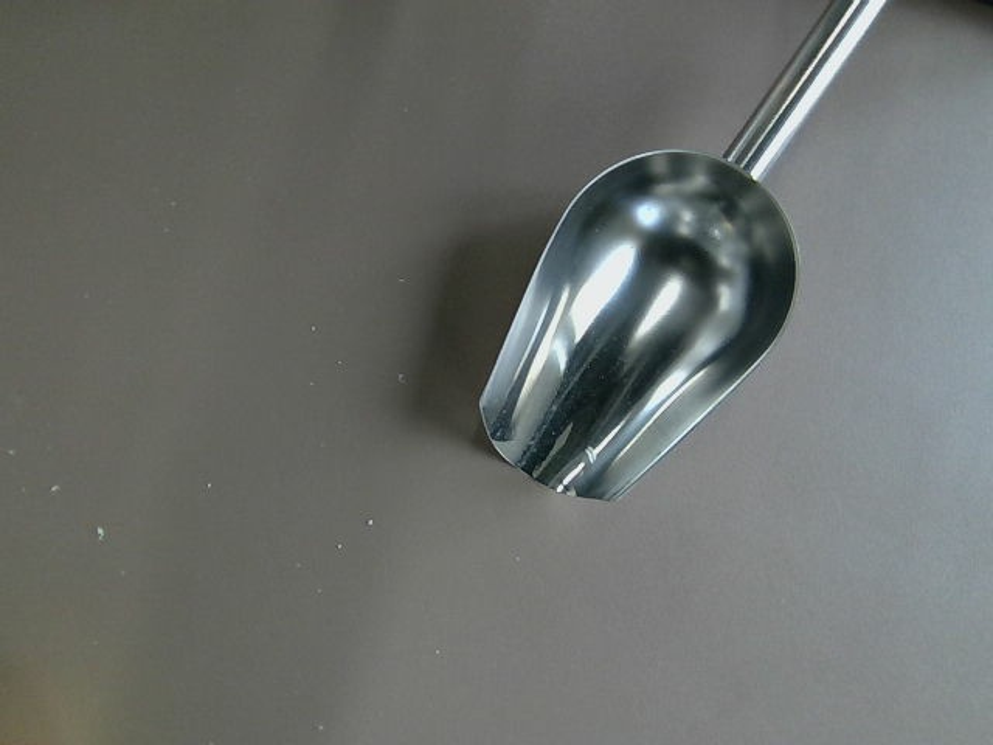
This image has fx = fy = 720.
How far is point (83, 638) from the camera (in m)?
0.300
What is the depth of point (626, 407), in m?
0.299
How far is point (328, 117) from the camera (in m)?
0.324
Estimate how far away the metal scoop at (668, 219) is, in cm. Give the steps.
True span ≈ 8.9 cm
Edges: (592, 181), (793, 282)
Span in the image = √((793 − 592)² + (282 − 181)²) = 225 px
Distance from the camera = focal length × true span ÷ span in the image = 720 × 8.9 ÷ 225 = 28.5 cm
